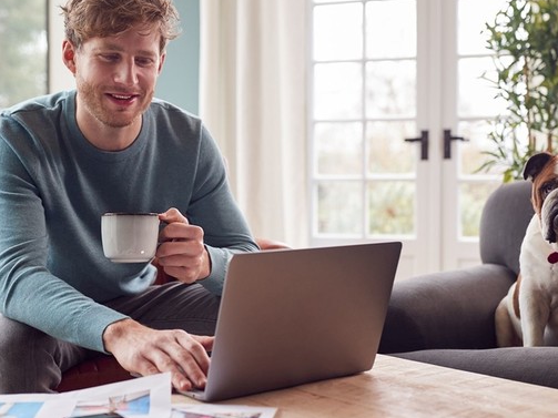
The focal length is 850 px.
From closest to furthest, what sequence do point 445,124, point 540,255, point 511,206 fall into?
point 540,255 → point 511,206 → point 445,124

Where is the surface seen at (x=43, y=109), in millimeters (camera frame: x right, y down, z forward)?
(-537, -228, 1942)

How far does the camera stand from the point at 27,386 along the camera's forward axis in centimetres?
170

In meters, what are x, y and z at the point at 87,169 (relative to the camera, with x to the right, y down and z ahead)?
(-0.44, -0.09, 1.94)

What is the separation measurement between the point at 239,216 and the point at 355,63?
2467mm

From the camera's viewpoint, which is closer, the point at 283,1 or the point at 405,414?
the point at 405,414

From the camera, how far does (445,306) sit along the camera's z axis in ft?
7.16

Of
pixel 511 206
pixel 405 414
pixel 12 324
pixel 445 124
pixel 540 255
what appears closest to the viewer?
pixel 405 414

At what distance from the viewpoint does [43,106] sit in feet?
6.42

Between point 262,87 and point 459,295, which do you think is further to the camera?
point 262,87

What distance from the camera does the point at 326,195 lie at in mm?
4516

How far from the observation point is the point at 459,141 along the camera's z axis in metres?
4.20

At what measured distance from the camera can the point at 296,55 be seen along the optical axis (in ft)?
14.1

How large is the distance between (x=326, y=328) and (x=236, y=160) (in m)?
3.14

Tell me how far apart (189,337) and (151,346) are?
6 centimetres

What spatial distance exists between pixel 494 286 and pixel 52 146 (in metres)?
1.27

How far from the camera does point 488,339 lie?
2.32 meters

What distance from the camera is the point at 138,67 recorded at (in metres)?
1.88

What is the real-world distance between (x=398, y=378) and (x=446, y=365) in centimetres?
32

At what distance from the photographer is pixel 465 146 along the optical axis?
4.19 metres

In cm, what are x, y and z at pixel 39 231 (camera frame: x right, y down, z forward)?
(-49, 5, 173)

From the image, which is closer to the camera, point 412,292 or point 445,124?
point 412,292

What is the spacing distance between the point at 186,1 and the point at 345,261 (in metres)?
3.67
